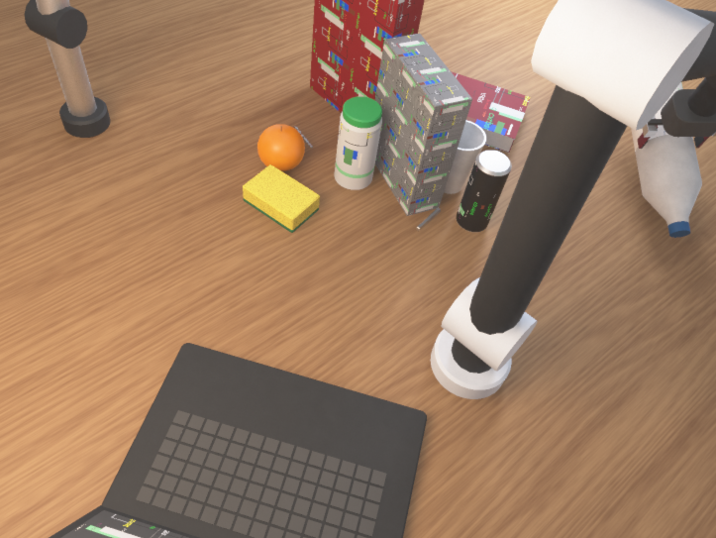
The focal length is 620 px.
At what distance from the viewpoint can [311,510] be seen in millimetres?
703

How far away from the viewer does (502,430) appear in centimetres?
80.0

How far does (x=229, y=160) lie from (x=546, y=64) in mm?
697

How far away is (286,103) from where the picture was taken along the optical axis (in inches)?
44.89

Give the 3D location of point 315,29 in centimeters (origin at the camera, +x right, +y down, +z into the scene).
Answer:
(-7.4, -41.6, 107.2)

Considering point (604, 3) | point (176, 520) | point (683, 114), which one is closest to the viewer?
point (604, 3)

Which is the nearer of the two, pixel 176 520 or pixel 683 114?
pixel 176 520

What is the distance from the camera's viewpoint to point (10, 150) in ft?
3.28

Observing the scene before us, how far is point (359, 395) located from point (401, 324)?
133 millimetres

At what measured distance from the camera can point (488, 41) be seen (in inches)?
52.47

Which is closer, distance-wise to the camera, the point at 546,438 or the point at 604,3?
the point at 604,3

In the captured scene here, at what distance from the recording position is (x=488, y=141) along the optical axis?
1.12 m

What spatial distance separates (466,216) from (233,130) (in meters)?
0.43

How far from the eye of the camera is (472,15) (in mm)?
1388

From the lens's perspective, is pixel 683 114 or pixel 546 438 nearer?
pixel 546 438

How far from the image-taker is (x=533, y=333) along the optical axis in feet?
2.93

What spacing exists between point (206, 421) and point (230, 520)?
121 millimetres

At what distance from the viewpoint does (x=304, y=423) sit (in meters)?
0.76

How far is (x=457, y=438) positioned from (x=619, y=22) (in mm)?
540

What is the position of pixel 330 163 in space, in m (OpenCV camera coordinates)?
(-0.047, -0.179, 1.057)

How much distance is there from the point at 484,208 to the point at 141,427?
572 millimetres

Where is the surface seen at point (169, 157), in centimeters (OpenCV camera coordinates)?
(-31.4, -18.7, 102.7)

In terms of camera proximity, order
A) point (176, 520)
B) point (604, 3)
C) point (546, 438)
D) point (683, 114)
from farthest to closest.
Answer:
point (683, 114)
point (546, 438)
point (176, 520)
point (604, 3)
